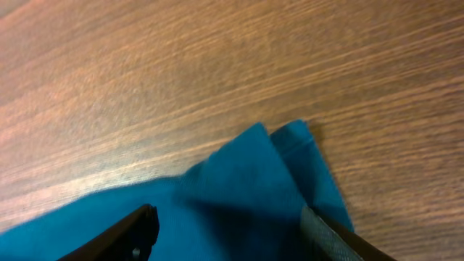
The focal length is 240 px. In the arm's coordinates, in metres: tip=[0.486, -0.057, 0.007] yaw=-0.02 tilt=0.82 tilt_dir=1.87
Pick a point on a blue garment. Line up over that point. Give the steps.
Blue garment: pixel (229, 205)
Going straight down, the gripper lands at: (241, 215)
Error right in the image ≈ -0.006 m
Error up in the image ≈ 0.005 m
Image right, in the arm's axes = (cos(yaw), sin(yaw)) = (cos(-0.02), sin(-0.02)) = (1.000, -0.020)
Image up, in the arm's axes = (-sin(yaw), cos(yaw)) = (0.020, 1.000)
Move = error right · image right + error up · image up = -0.006 · (1.000, -0.020) + 0.005 · (0.020, 1.000) = (-0.006, 0.005) m
New position = tip + move = (0.486, -0.057) + (-0.006, 0.005) = (0.480, -0.052) m
Distance to move = √((-0.006)² + 0.005²) = 0.008 m
Lined up already (within 0.02 m)? 0.008 < 0.02, so yes
